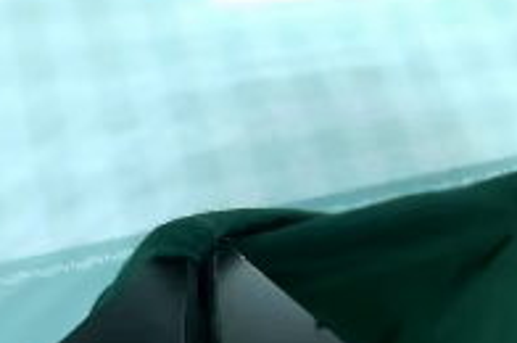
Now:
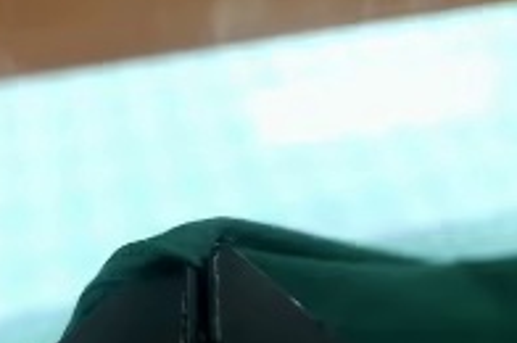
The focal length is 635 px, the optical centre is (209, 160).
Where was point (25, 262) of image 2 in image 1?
out of view
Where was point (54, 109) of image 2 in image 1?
[9, 2]
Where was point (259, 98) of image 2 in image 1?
[258, 5]
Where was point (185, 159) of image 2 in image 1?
[173, 79]
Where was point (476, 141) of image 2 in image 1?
[489, 74]
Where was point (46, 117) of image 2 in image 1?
[0, 12]
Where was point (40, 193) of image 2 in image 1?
out of view
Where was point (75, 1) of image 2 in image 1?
out of view
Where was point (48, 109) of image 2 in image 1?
[3, 2]
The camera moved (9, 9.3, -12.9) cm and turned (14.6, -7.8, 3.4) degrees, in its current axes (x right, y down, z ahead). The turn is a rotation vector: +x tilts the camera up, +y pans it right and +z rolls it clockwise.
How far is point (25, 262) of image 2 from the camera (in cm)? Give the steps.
In image 1: out of view, so can't triangulate
Depth ≈ 74.9 cm
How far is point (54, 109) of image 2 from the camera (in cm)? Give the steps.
In image 1: (9, 2)
Lens distortion: small
Without the rotation = (9, 2) rotated by (-14.6, 7.8, -3.4) degrees = (101, 178)
Disparity in y = 178 − 109 = 69 px
Pixels from centre = 178 − 160 = 18 px
Depth = (focal length × move down − pixels from centre × move ahead) / disparity = (635 × 9.3 − 18 × (-12.9)) / 69 = (5905.5 − (-232.2)) / 69 = 6137.7 / 69 = 89.0 cm
